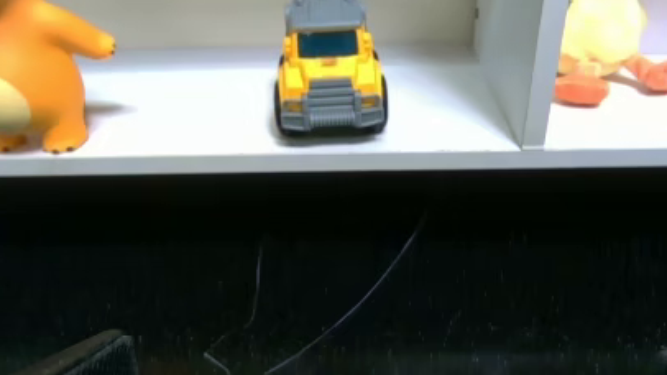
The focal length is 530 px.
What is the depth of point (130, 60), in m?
0.44
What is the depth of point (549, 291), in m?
0.34
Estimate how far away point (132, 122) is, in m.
0.34
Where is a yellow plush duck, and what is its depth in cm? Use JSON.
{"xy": [607, 20], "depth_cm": 33.4}
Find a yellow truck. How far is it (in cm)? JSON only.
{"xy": [332, 96], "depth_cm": 28.2}
